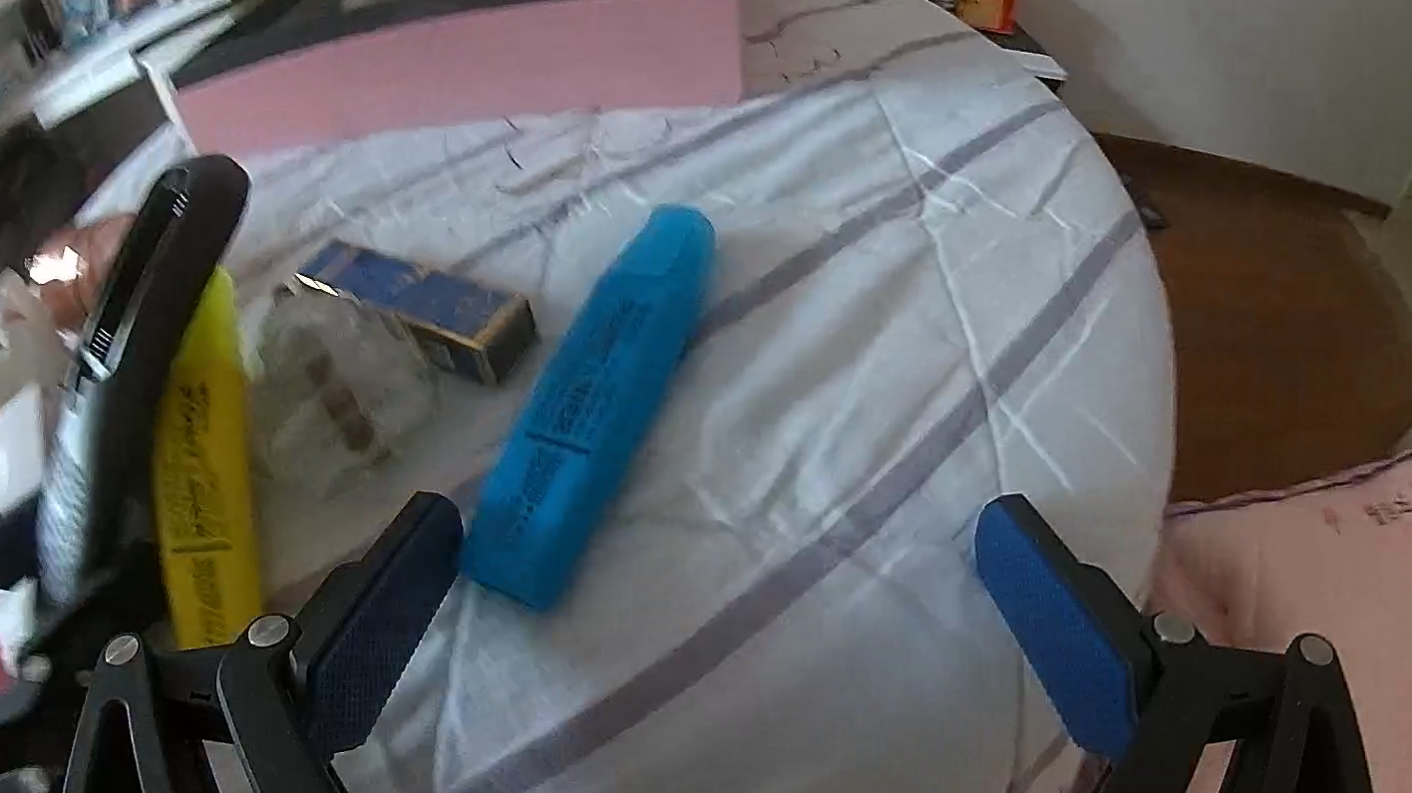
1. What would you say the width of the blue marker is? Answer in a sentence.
I'd estimate 2.4 centimetres.
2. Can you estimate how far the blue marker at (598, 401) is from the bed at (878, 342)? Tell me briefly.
approx 6.4 centimetres
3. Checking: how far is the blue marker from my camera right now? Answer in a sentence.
It's roughly 11.4 centimetres from the lens.
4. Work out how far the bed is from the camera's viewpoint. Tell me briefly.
Roughly 13.6 centimetres.
